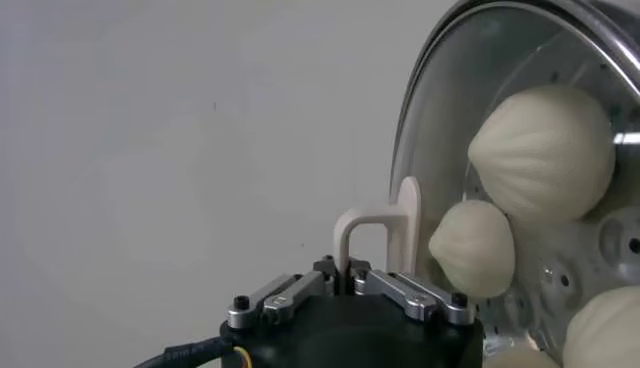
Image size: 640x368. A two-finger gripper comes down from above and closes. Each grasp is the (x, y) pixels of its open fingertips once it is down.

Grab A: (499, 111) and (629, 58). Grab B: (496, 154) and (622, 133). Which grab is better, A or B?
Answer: B

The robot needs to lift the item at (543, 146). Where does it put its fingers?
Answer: [[516, 90], [572, 226]]

